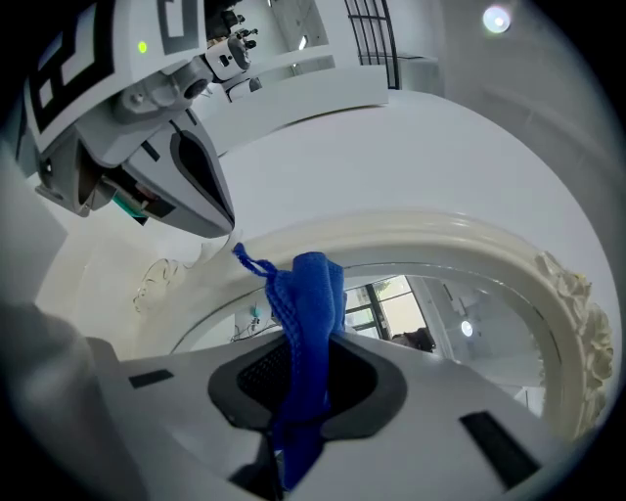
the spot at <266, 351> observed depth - 7cm
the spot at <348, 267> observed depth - 14cm
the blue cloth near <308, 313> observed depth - 9cm
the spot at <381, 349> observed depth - 6cm
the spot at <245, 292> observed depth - 16cm
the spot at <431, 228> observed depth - 11cm
